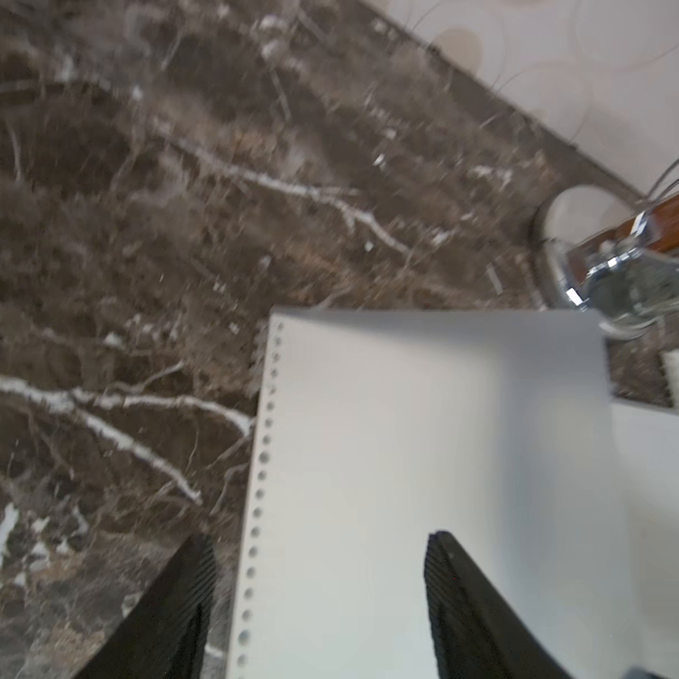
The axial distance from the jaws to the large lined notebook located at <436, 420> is 0.157 m.
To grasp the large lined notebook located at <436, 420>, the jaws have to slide right.
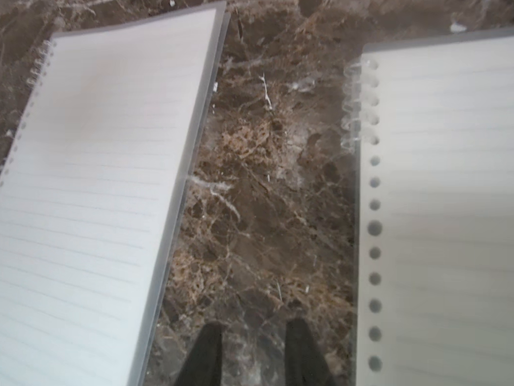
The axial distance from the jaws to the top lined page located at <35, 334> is 0.070 m.
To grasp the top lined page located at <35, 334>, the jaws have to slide left.
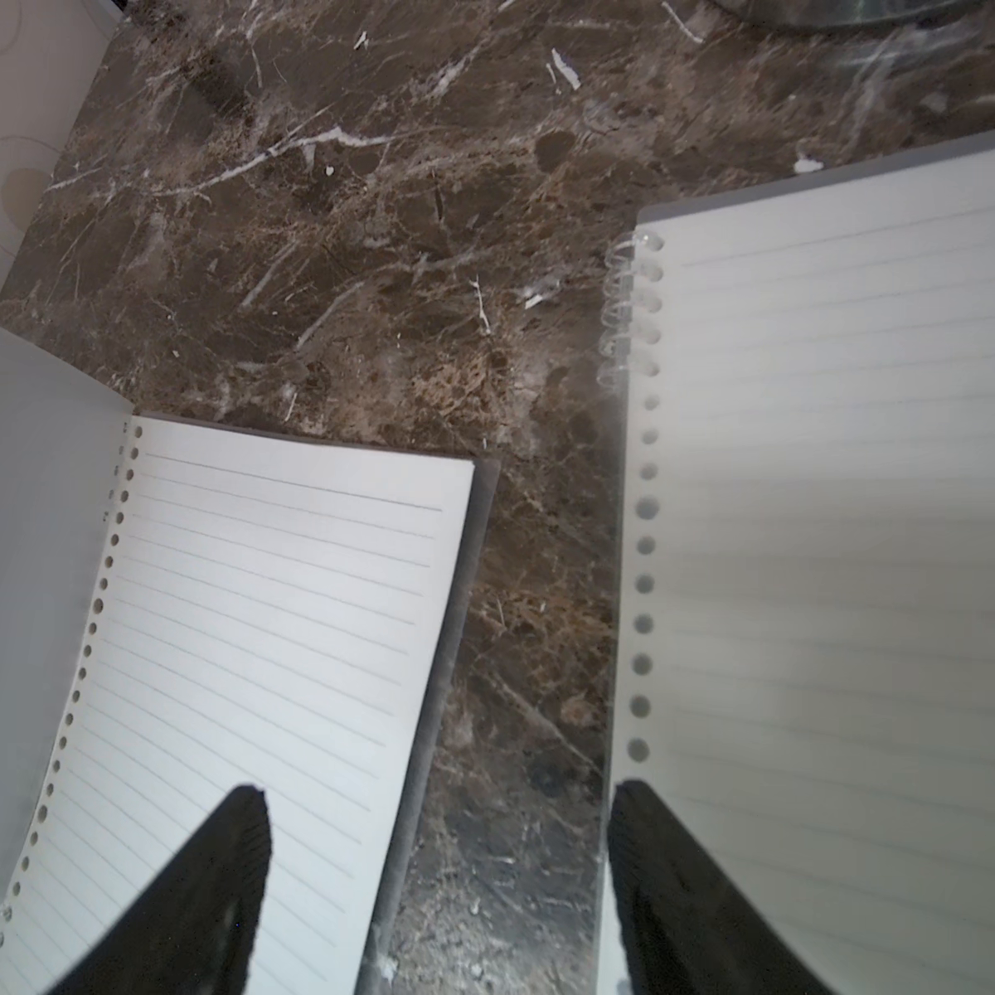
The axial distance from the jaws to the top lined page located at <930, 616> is 0.032 m.
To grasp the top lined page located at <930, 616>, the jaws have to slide right.
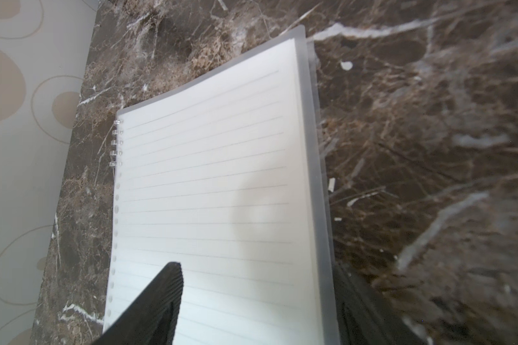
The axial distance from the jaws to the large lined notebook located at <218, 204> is 0.048 m.
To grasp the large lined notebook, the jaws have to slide left.
